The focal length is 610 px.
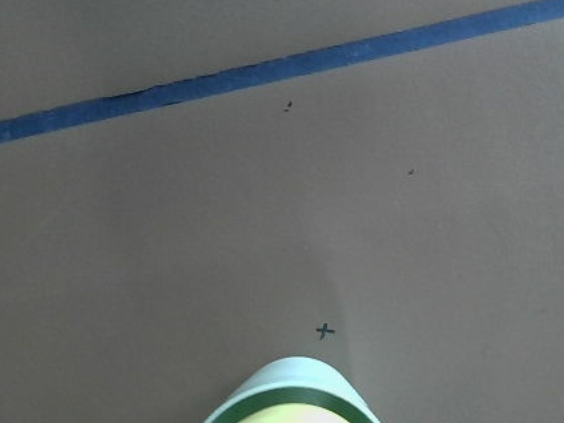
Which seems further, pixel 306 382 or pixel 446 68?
pixel 446 68

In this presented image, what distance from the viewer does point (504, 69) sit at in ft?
0.93

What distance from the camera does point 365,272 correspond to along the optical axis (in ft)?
0.94

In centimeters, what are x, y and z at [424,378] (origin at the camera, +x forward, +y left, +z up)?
(28.5, -6.8, -7.9)

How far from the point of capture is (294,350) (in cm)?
28.8

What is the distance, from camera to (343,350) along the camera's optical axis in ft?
0.94

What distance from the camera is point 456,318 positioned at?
28.4cm

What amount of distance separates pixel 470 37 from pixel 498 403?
0.569ft

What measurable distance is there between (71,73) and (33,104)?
0.02 meters

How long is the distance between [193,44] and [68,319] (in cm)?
14.0

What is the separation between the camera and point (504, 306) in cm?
28.3

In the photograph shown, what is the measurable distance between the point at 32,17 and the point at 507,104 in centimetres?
22.1

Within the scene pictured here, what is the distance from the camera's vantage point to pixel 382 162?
28.6cm

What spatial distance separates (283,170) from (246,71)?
0.05 meters

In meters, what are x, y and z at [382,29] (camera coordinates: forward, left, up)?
(0.286, -0.047, 0.084)

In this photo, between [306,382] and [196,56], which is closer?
[306,382]

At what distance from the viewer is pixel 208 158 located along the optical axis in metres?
0.29

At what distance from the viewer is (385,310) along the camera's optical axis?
0.937ft

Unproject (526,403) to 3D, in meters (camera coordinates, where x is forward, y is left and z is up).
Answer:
(0.282, -0.117, -0.092)

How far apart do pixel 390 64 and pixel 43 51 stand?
6.23 inches
